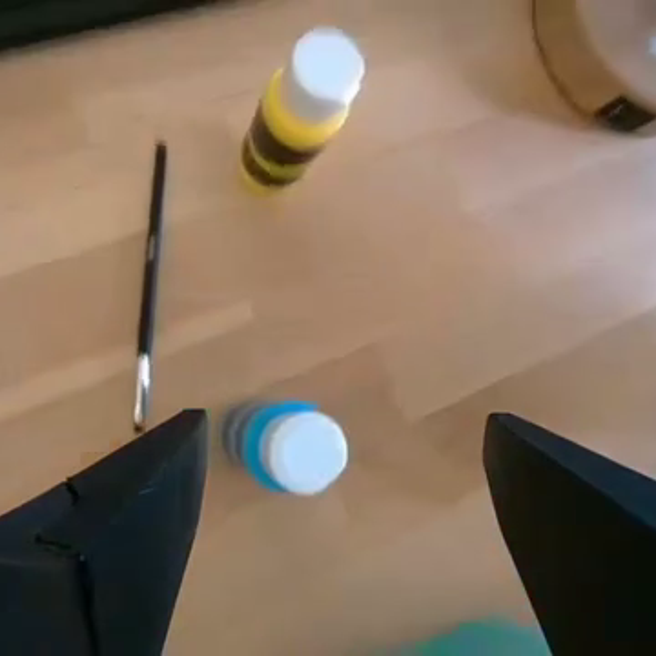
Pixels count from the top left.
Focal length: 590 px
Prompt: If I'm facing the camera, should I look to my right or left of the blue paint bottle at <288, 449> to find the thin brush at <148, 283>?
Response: Right.

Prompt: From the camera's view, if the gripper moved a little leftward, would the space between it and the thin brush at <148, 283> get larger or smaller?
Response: Smaller.

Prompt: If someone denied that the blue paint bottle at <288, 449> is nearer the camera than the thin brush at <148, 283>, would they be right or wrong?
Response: Wrong.

